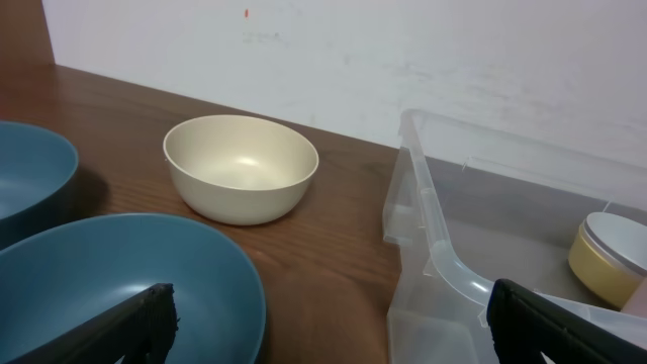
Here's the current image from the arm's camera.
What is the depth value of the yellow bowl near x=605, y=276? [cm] 35.1cm
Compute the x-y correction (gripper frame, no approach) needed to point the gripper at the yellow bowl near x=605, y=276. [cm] 30.1cm right / 17.3cm down
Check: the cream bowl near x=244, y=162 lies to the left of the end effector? yes
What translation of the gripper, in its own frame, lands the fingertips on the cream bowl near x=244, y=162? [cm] 11.2cm left / 9.9cm down / 34.2cm forward
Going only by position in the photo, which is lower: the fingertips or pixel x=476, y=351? pixel x=476, y=351
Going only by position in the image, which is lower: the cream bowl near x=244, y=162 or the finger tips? the finger tips
